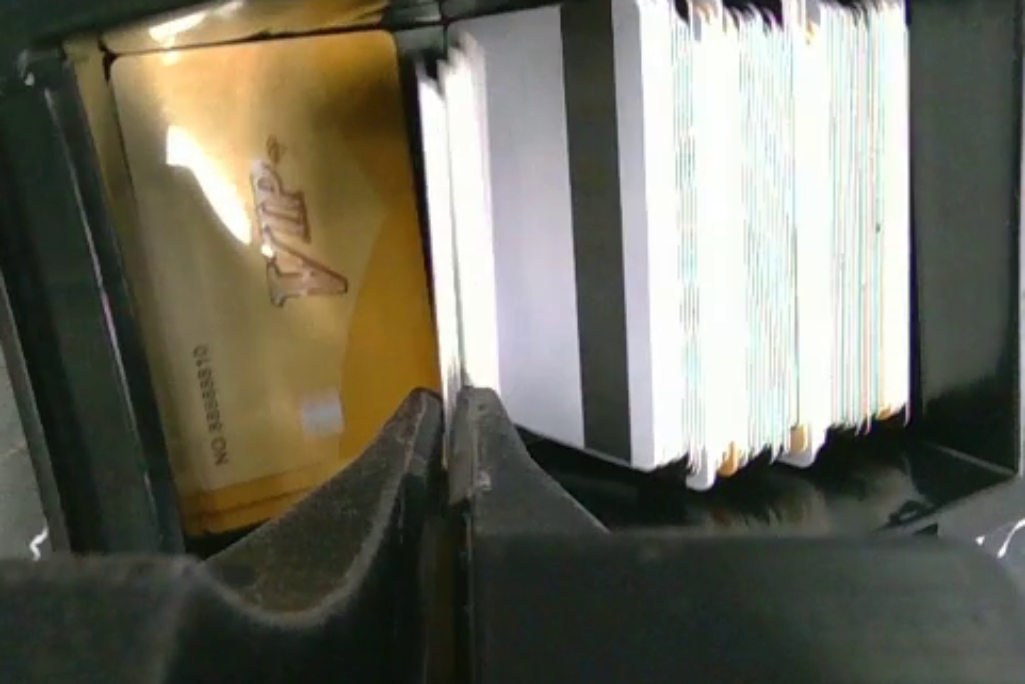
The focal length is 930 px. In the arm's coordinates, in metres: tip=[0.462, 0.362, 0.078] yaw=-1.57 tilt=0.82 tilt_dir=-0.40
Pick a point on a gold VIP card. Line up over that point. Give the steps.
Gold VIP card: pixel (261, 280)
Where the gripper would land: (369, 356)
Gap right in the image ≈ -0.022 m
Gap up in the image ≈ 0.017 m
Image right, in the arm's axes = (cos(yaw), sin(yaw)) = (cos(-1.57), sin(-1.57)) = (0.001, -1.000)
Image up, in the arm's axes = (-sin(yaw), cos(yaw)) = (1.000, 0.001)
Move = gap right × image right + gap up × image up = -0.022 × (0.001, -1.000) + 0.017 × (1.000, 0.001) = (0.017, 0.022) m
Goal = tip + move = (0.462, 0.362) + (0.017, 0.022) = (0.479, 0.384) m
Length of the move = √(0.017² + 0.022²) = 0.028 m
Lined up before moving (within 0.02 m)? 0.028 ≥ 0.02, so no
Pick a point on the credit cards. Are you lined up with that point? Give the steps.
Credit cards: pixel (697, 224)
Where the gripper would land: (369, 356)
Gap right in the image ≈ 0.046 m
Gap up in the image ≈ 0.028 m
Image right, in the arm's axes = (cos(yaw), sin(yaw)) = (cos(-1.57), sin(-1.57)) = (0.001, -1.000)
Image up, in the arm's axes = (-sin(yaw), cos(yaw)) = (1.000, 0.001)
Move = gap right × image right + gap up × image up = 0.046 × (0.001, -1.000) + 0.028 × (1.000, 0.001) = (0.028, -0.046) m
Goal = tip + move = (0.462, 0.362) + (0.028, -0.046) = (0.490, 0.316) m
Length of the move = √(0.028² + (-0.046)²) = 0.054 m
Lined up (within 0.02 m)? 0.054 ≥ 0.02, so no
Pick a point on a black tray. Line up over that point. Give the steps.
Black tray: pixel (985, 184)
Where the gripper would land: (369, 356)
Gap right in the image ≈ 0.105 m
Gap up in the image ≈ 0.035 m
Image right, in the arm's axes = (cos(yaw), sin(yaw)) = (cos(-1.57), sin(-1.57)) = (0.001, -1.000)
Image up, in the arm's axes = (-sin(yaw), cos(yaw)) = (1.000, 0.001)
Move = gap right × image right + gap up × image up = 0.105 × (0.001, -1.000) + 0.035 × (1.000, 0.001) = (0.035, -0.105) m
Goal = tip + move = (0.462, 0.362) + (0.035, -0.105) = (0.497, 0.257) m
Length of the move = √(0.035² + (-0.105)²) = 0.111 m
Lined up before moving (within 0.02 m)? 0.111 ≥ 0.02, so no
